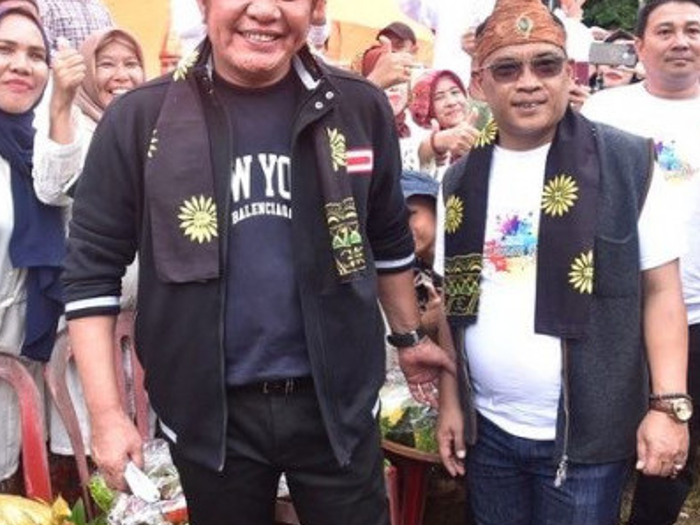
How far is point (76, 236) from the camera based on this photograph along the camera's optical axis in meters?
2.09

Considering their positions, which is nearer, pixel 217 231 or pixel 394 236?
pixel 217 231

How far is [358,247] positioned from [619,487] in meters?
0.99

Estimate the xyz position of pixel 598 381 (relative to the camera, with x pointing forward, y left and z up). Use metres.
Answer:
(2.32, -0.62, -0.30)

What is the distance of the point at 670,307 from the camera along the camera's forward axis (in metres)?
2.34

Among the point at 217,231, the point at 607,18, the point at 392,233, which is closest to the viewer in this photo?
the point at 217,231

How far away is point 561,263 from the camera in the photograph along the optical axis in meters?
2.28

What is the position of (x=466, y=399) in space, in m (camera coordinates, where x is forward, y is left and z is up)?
(2.50, -0.32, -0.37)

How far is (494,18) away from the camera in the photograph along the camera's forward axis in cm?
238

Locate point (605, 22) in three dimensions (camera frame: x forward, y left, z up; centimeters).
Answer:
(2091, -592, 561)

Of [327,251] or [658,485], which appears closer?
[327,251]

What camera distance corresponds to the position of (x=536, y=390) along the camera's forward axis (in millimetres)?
2360

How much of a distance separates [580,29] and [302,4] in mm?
5029

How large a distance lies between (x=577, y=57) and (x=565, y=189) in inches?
111

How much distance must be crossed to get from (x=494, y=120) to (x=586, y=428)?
2.77ft

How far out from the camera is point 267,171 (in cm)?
205

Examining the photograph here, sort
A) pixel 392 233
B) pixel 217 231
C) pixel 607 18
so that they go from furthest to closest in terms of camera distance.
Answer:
1. pixel 607 18
2. pixel 392 233
3. pixel 217 231

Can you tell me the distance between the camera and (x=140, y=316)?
84.3 inches

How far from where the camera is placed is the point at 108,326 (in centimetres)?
212

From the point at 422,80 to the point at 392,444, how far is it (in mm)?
2176

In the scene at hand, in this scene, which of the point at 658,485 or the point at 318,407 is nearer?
the point at 318,407

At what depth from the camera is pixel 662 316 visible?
2.35 m

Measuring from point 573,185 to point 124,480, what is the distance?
51.7 inches
